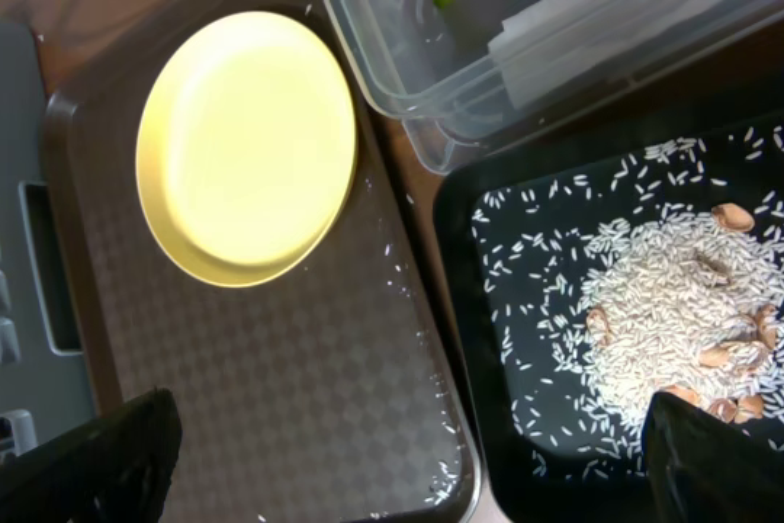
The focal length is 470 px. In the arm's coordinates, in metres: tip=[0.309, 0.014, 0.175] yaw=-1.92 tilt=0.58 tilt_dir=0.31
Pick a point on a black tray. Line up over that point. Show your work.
Black tray: pixel (536, 499)
Spot straight below the gripper: (529, 329)
Gap right in the image ≈ 0.005 m
Gap up in the image ≈ -0.090 m
Image right, in the arm's axes = (cos(yaw), sin(yaw)) = (cos(-1.92), sin(-1.92)) = (-0.342, -0.940)
Image up, in the arm's axes = (-sin(yaw), cos(yaw)) = (0.940, -0.342)
Move = gap right × image right + gap up × image up = 0.005 × (-0.342, -0.940) + (-0.090) × (0.940, -0.342) = (-0.086, 0.026) m
Target = tip + move = (0.309, 0.014) + (-0.086, 0.026) = (0.223, 0.040) m
Length of the move = √((-0.086)² + 0.026²) = 0.090 m
Lined up before the move (within 0.02 m)? 0.090 ≥ 0.02, so no
